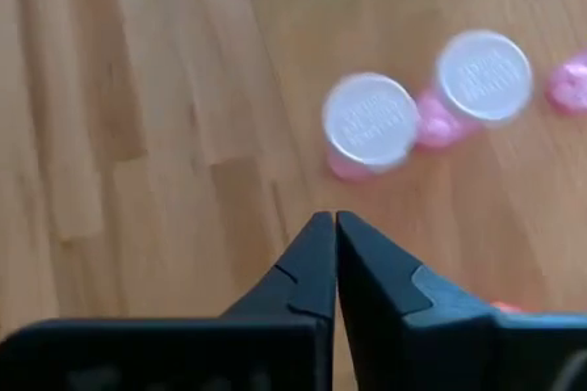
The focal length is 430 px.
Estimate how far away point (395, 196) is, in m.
0.178
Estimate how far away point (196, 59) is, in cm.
34.8
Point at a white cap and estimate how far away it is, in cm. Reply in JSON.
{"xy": [370, 113], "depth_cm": 12.0}
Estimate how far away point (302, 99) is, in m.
0.186
